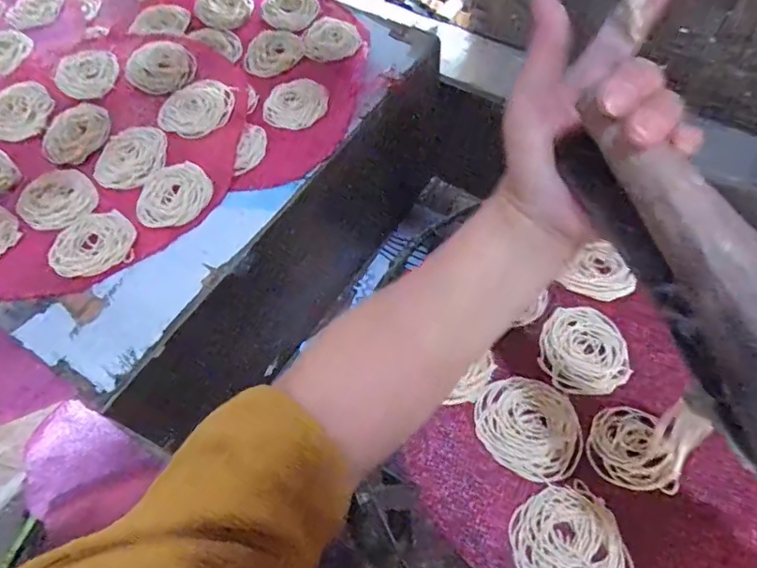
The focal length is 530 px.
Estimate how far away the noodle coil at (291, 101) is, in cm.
56.8
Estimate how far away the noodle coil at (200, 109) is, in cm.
56.1
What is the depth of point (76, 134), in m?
0.56
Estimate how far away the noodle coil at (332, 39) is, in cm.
62.3
